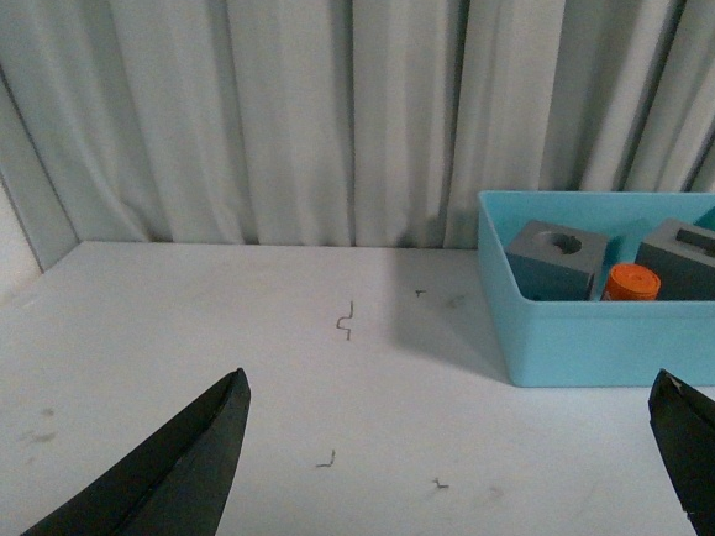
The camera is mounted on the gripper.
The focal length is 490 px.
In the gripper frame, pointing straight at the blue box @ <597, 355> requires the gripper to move down.
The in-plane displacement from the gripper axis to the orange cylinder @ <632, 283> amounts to 21.8 cm to the right and 17.2 cm down.
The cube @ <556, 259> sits 41.9 cm from the gripper's fingertips.
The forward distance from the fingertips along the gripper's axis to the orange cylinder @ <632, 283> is 32.0 cm.
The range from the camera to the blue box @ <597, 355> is 43.2 cm.
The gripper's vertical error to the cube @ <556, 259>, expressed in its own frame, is 16.5 cm down.
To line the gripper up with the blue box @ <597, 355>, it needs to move 16.9 cm to the right.
